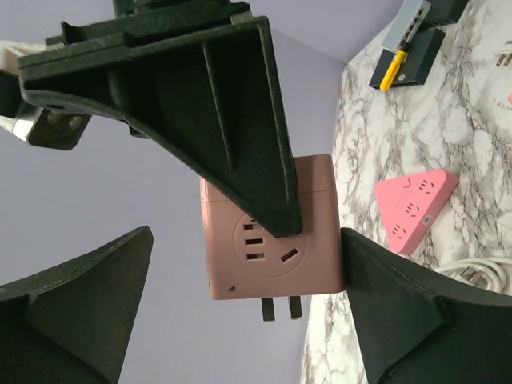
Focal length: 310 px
1. What's the left-right separation from the fingertips to the cube at (276,240)? Use cm. Just the number. Positive means left.
-1.4
2. From the camera, how far is the cube at (276,240)? Use cm. Just the number.
13.2
